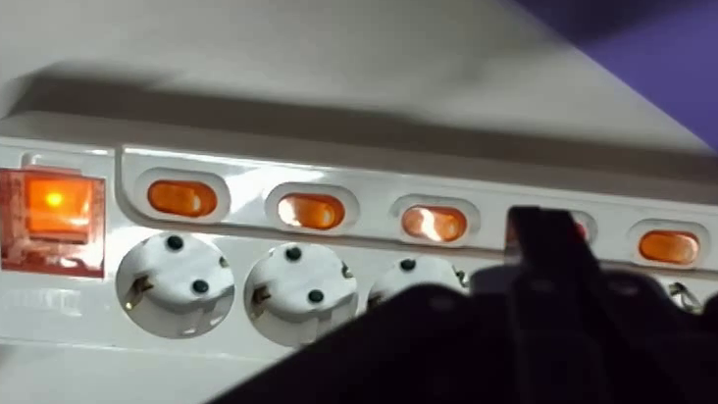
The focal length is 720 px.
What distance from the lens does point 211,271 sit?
0.874 ft

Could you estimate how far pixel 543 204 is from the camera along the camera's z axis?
0.24m

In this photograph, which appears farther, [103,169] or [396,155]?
[396,155]

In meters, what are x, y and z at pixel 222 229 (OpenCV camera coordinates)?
(-0.045, 0.009, 0.245)

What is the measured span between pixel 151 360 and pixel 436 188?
0.14m

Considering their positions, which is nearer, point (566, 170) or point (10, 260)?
point (10, 260)

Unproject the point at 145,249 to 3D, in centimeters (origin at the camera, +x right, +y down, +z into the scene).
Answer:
(-7.4, 1.6, 25.9)

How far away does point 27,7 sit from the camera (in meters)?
0.26

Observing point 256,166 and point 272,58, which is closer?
point 256,166

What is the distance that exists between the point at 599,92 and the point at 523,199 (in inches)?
2.38

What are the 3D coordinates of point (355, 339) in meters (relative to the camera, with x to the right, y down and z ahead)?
(0.000, 0.021, 0.111)

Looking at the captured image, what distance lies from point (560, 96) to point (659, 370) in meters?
0.19

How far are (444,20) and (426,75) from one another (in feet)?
0.07

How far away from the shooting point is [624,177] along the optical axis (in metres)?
0.27

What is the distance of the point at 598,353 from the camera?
100 mm

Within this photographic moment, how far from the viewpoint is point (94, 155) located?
23.5cm

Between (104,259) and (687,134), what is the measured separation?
0.22 meters

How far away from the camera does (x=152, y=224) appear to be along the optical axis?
0.799 ft

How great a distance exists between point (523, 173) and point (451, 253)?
41mm

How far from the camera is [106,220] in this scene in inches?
9.51

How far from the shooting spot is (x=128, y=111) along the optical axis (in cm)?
27.1
